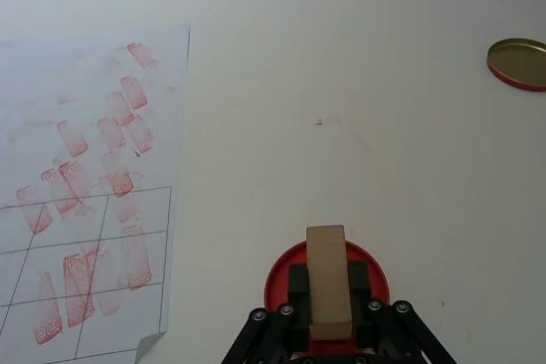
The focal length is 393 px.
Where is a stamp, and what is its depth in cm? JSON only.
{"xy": [328, 273], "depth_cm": 16.6}
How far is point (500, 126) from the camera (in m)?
0.296
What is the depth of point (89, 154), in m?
0.273
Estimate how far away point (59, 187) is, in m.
0.257
